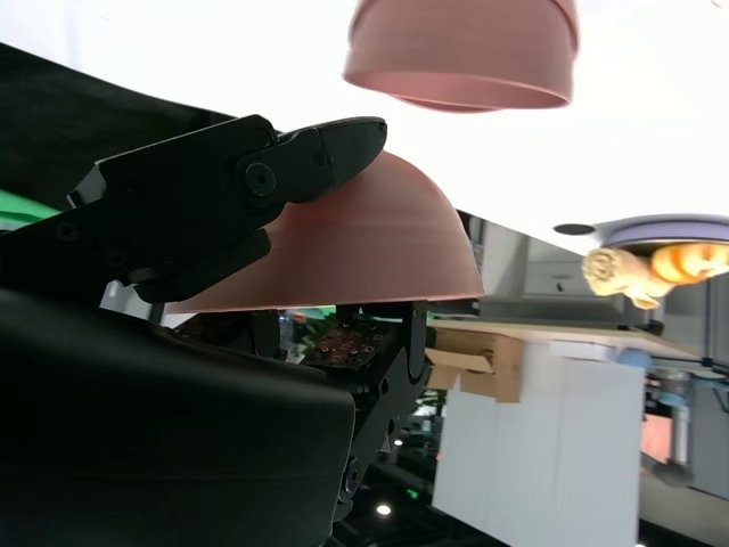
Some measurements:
What's the 3D distance the point at (x=215, y=67) to the point at (x=157, y=88)?
9.2 cm
How distant is the point at (x=38, y=21) from the point at (x=629, y=507)?
217.7 cm
Does the point at (x=149, y=163) appear closer to the camera than the point at (x=555, y=376) in this picture?
yes
